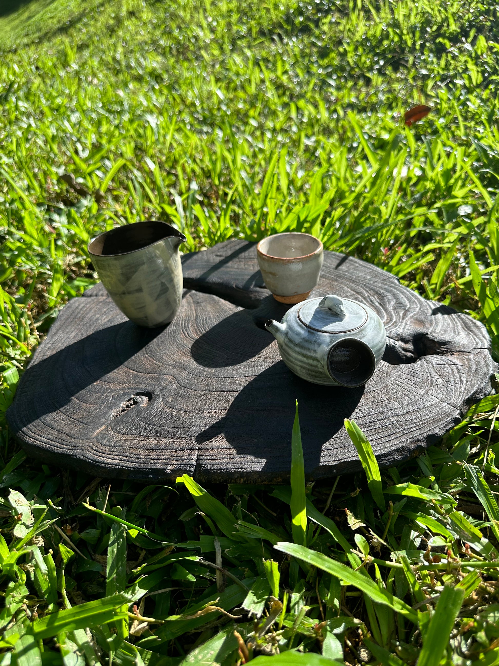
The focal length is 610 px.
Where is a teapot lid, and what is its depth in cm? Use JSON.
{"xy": [332, 314], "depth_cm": 50.9}
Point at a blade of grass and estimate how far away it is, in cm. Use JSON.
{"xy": [297, 485], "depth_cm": 45.5}
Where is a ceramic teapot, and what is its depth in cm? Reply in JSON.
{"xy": [330, 341], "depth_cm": 48.9}
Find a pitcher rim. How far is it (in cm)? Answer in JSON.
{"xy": [137, 249], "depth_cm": 59.5}
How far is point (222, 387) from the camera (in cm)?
53.4
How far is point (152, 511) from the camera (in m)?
0.532
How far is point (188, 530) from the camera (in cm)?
51.8
